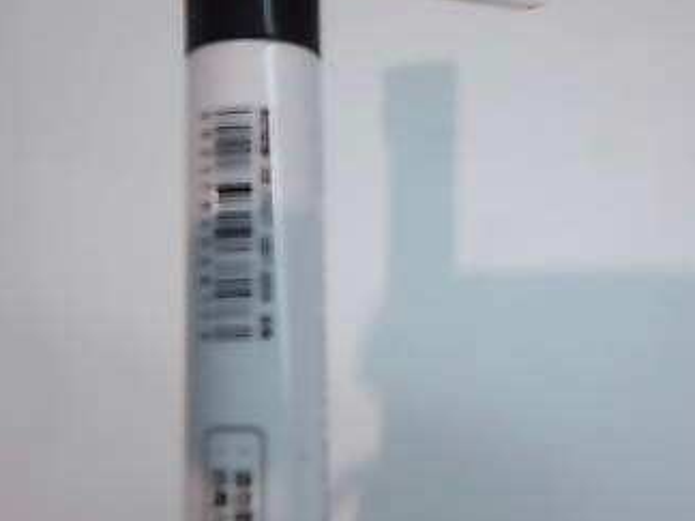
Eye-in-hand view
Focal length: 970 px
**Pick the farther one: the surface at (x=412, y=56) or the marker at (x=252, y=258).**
The surface at (x=412, y=56)

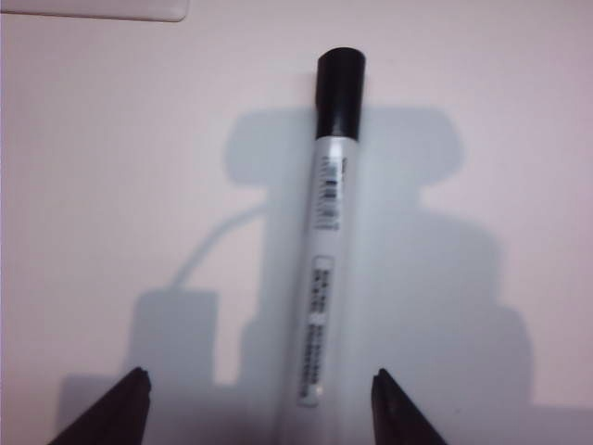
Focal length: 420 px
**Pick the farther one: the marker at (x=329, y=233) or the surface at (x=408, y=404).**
The marker at (x=329, y=233)

